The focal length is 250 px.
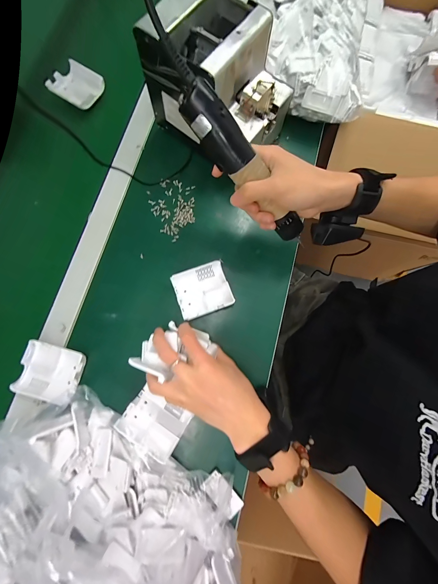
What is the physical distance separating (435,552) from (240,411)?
0.570 ft

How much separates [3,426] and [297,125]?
0.60 m

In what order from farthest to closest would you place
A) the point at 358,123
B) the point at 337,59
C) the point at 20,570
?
the point at 358,123
the point at 337,59
the point at 20,570

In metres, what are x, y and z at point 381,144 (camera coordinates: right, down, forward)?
(0.308, -0.280, 0.471)

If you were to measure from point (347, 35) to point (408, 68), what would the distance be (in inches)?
9.32

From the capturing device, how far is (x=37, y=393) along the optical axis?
33.6cm

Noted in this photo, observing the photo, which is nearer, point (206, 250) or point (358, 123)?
point (206, 250)

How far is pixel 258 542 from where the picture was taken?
628mm

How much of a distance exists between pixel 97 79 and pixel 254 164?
39.2cm

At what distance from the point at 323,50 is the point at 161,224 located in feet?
1.23

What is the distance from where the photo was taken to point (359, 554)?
247 mm

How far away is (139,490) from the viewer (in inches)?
12.07

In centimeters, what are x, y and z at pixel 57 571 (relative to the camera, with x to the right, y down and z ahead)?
(-18.1, 31.3, 27.8)

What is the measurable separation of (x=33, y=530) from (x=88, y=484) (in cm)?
7.2

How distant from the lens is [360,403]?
29.2 cm

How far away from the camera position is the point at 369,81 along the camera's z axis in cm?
51.8

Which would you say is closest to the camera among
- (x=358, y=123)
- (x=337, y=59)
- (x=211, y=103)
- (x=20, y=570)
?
(x=211, y=103)

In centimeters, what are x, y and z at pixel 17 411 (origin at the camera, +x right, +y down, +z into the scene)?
(-26.1, 15.4, 32.1)

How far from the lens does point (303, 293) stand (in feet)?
1.69

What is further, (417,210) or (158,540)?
(417,210)

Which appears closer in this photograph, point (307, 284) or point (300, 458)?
point (300, 458)

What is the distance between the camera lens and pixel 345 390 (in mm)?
325

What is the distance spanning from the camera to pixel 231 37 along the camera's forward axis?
297 millimetres
